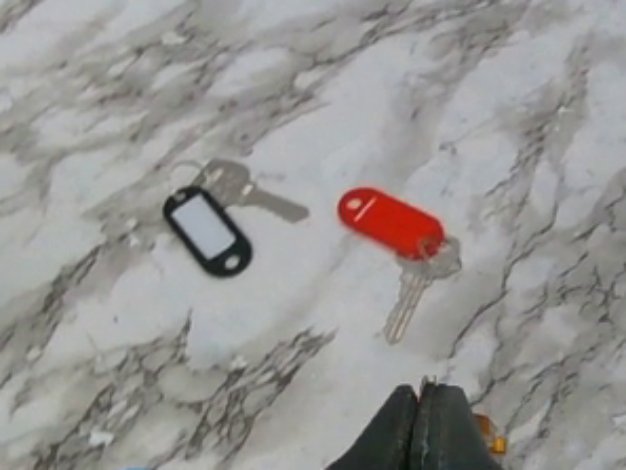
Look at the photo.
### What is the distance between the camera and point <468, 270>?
It's roughly 13.0in from the lens.

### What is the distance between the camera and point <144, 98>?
It's roughly 16.1in from the lens.

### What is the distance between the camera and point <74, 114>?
It's roughly 16.0in from the lens.

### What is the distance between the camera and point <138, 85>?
It's roughly 16.3in from the lens.

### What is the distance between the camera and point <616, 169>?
It's roughly 13.7in from the lens.

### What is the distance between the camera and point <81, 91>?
It's roughly 16.4in from the lens.

